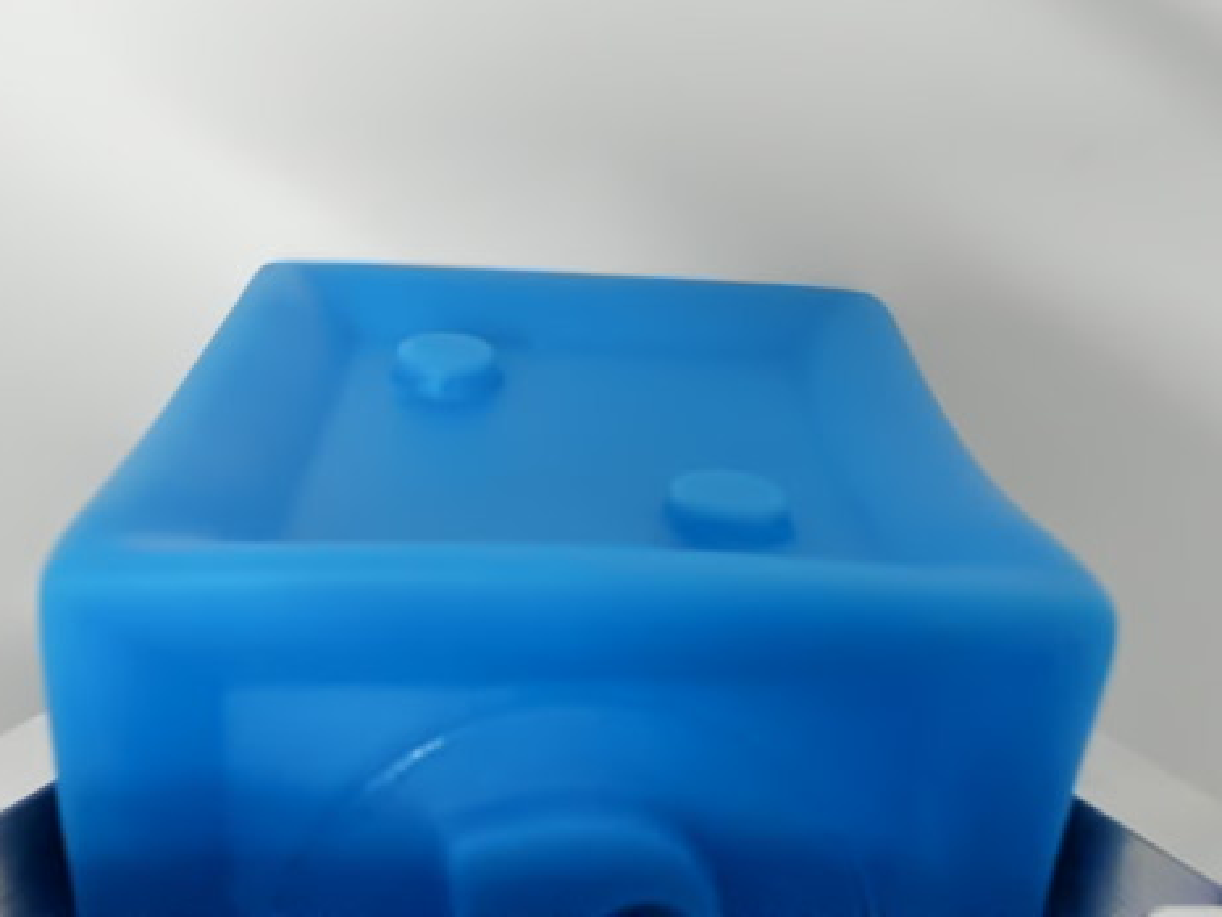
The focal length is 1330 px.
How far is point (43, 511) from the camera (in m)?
0.12
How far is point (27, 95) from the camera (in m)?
0.11
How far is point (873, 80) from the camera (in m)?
0.11
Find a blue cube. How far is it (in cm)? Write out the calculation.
Pixel: (497, 595)
Endpoints: (45, 591), (1102, 591)
Span in the image = 1102 - 45 = 1057 px
Physical span ≈ 5.5 cm
Depth = focal length × physical span / span in the image = 1330 × 5.5 / 1057 = 6.9 cm
